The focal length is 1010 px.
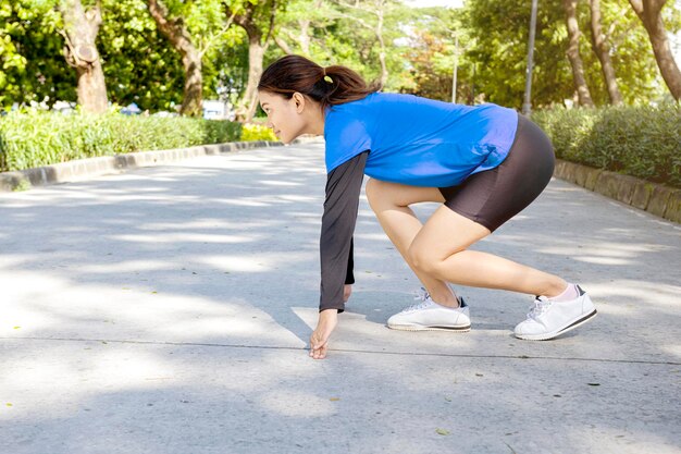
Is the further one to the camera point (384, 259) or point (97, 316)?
point (384, 259)

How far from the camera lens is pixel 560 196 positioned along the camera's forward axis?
13.4 m

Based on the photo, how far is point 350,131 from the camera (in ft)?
13.1

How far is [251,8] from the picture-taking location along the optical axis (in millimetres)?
30484

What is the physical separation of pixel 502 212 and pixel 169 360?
1.50 m

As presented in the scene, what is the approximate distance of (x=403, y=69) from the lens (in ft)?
244

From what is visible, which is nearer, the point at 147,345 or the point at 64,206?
the point at 147,345

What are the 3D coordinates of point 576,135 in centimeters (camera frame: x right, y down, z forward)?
(394, -153, 1686)

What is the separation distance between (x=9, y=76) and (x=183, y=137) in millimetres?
6517

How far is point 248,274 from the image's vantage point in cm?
618

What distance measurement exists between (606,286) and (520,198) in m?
2.16

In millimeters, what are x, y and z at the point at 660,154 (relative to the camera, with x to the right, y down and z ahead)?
(3617, -823, 11375)

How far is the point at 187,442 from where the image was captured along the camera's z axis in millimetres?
3043

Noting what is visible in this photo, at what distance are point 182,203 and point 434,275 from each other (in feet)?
21.8

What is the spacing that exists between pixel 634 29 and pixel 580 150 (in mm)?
25549

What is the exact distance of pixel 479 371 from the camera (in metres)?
3.97

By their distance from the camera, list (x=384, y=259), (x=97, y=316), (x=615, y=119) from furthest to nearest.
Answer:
(x=615, y=119), (x=384, y=259), (x=97, y=316)

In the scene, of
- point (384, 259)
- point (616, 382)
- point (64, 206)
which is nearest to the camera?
point (616, 382)

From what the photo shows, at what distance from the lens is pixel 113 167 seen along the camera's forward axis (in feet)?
52.3

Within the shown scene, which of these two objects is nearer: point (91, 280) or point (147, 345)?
point (147, 345)

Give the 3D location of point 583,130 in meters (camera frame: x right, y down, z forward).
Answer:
(3.92, -1.56, 16.23)

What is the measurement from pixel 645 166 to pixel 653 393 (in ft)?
29.6

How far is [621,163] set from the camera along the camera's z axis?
14750mm
